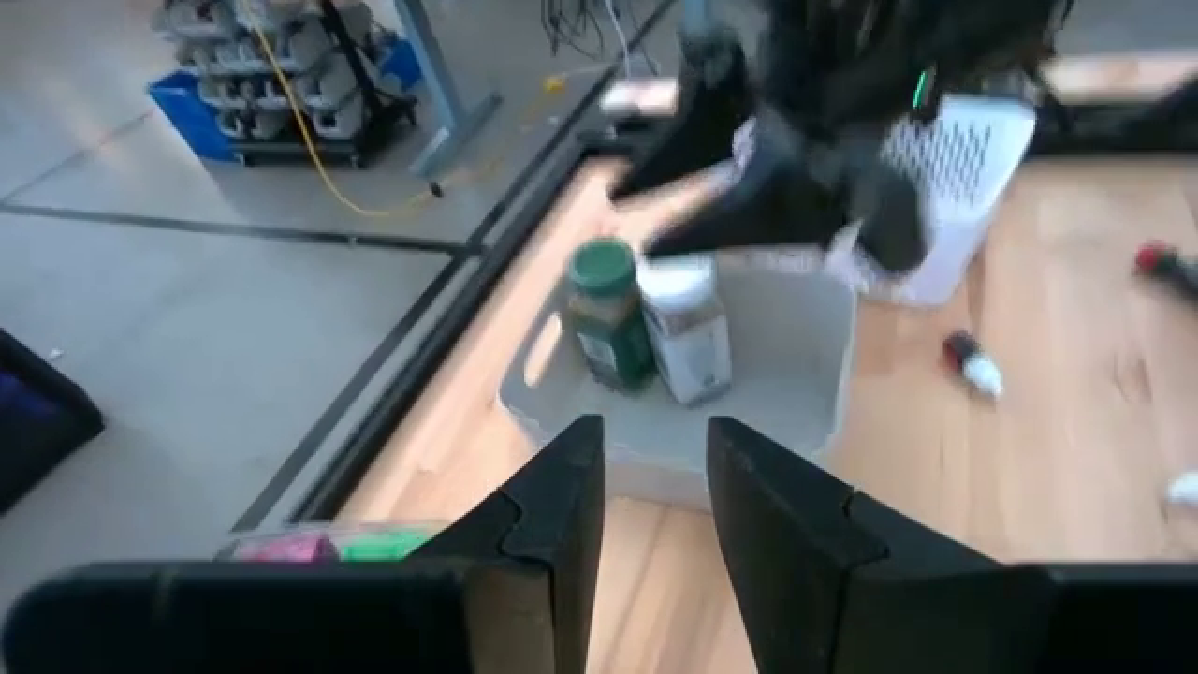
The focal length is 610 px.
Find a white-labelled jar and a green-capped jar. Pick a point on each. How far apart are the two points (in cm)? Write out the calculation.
White-labelled jar: pixel (691, 328), depth ≈ 36.7 cm
Green-capped jar: pixel (607, 311), depth ≈ 37.6 cm
Offset across the image ≈ 5.2 cm
Depth offset = 37.6 - 36.7 = 0.9 cm
Total distance = √(offset across the image² + depth offset²) = √(5.2² + 0.9²) = 5.3 cm
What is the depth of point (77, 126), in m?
4.021
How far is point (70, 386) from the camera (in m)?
1.890
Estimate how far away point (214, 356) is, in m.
2.090
